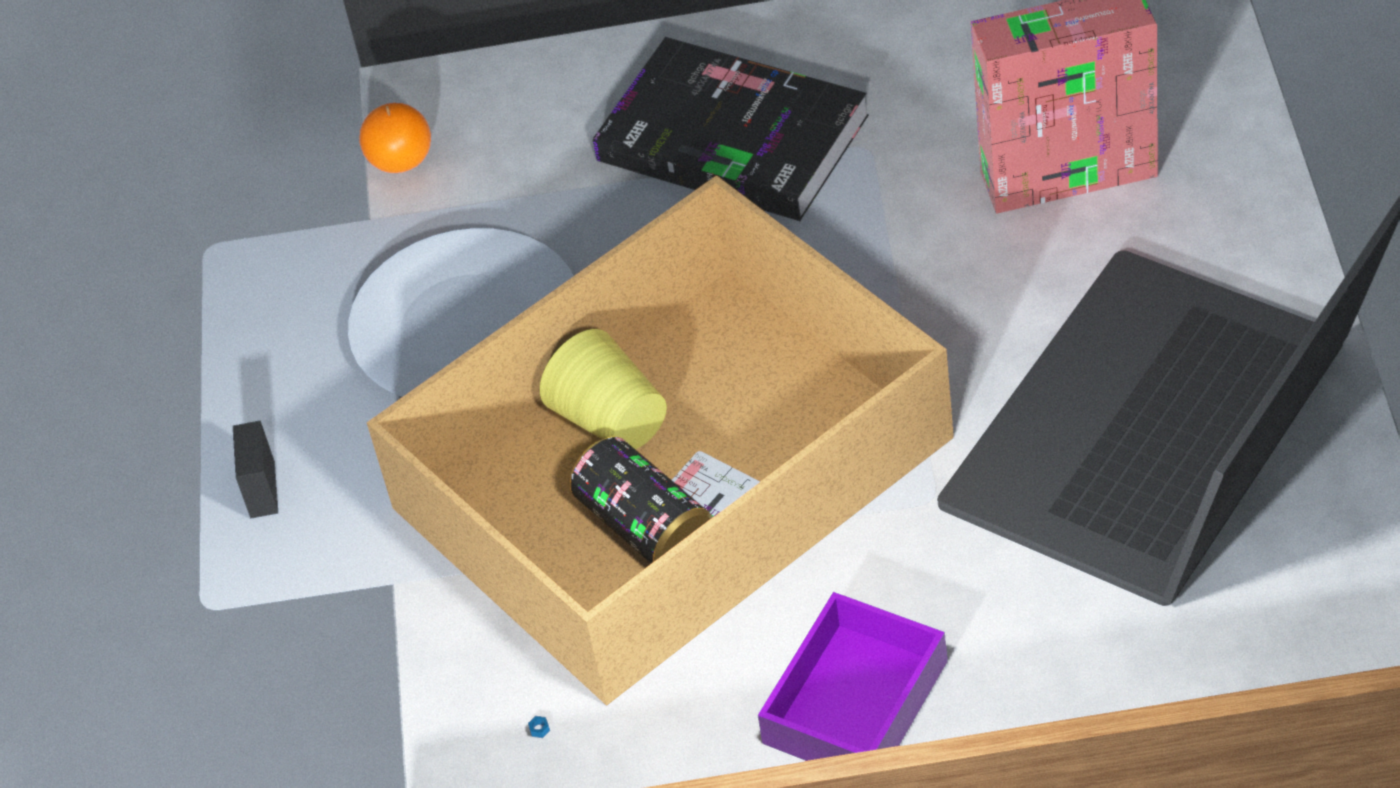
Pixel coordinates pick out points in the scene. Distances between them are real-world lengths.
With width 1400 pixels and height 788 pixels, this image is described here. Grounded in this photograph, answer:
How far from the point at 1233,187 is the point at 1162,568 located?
0.456 meters

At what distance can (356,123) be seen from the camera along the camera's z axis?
4.422 metres

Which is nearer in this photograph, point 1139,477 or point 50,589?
point 1139,477

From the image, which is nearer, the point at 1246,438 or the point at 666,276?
the point at 1246,438

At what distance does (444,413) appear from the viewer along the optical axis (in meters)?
2.760

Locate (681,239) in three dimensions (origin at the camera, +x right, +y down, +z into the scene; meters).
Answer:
(-0.017, -0.140, 2.853)

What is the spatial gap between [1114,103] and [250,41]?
1995 mm

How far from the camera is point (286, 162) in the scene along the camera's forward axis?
4.388 metres

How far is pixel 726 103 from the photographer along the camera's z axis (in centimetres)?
303.4

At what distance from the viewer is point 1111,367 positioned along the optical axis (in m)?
2.791

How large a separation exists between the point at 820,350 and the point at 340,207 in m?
1.598

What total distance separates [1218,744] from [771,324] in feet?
2.107

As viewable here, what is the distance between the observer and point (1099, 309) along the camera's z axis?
2837 mm

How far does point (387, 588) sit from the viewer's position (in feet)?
12.744

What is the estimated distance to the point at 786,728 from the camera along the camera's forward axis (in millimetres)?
2551

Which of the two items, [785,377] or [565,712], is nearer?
[565,712]

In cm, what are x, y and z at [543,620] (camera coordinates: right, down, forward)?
(-13.1, 18.9, 263.3)

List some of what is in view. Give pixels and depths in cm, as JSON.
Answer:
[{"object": "nut", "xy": [536, 722], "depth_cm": 262.5}, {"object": "plate", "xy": [446, 301], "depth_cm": 294.4}]
